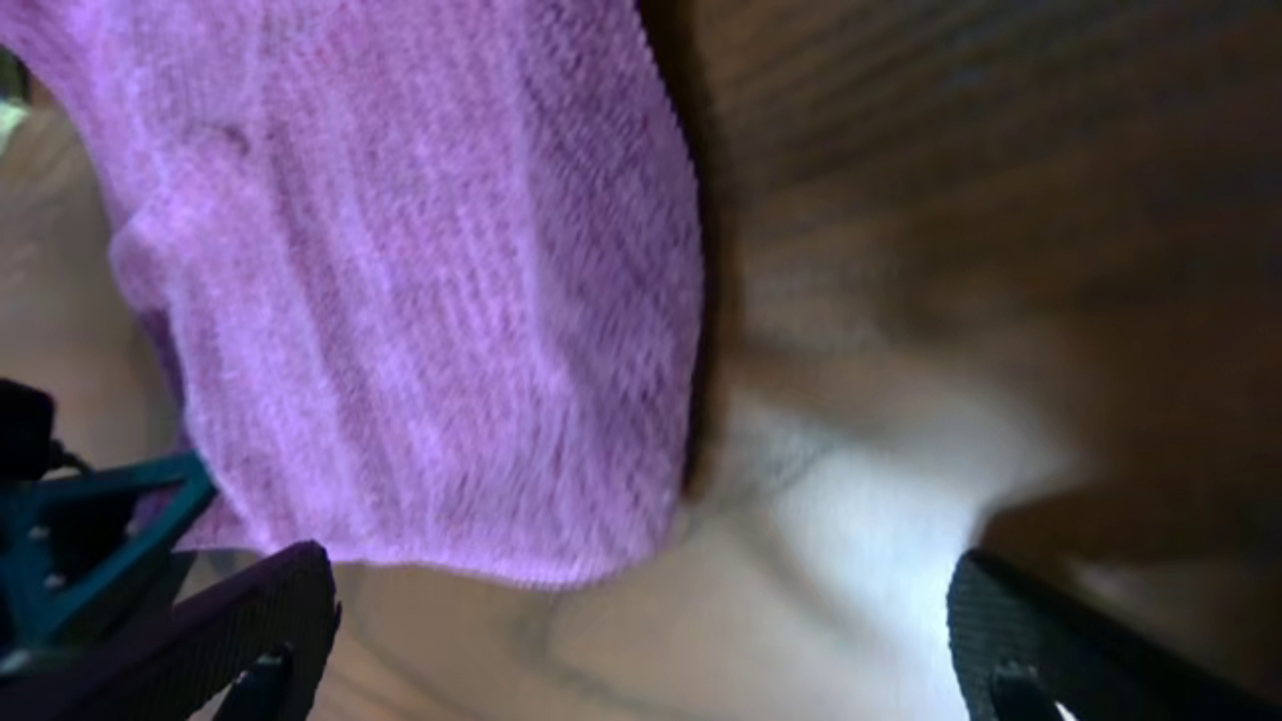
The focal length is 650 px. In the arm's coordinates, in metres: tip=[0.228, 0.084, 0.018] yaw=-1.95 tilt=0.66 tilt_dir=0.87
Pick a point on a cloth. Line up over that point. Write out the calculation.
Cloth: at (397, 177)
Spot straight below the gripper: (730, 519)
Error right in the picture ≈ -0.094 m
Error up in the picture ≈ 0.062 m
Picture right, in the arm's axes = (cos(yaw), sin(yaw)) = (cos(-1.95), sin(-1.95)) = (-0.370, -0.929)
Picture up, in the arm's axes = (-sin(yaw), cos(yaw)) = (0.929, -0.370)
Move = error right × picture right + error up × picture up = -0.094 × (-0.370, -0.929) + 0.062 × (0.929, -0.370) = (0.092, 0.064) m
New position = tip + move = (0.228, 0.084) + (0.092, 0.064) = (0.320, 0.148) m
Length of the move = √(0.092² + 0.064²) = 0.112 m
Lined up before moving (within 0.02 m)? 0.112 ≥ 0.02, so no
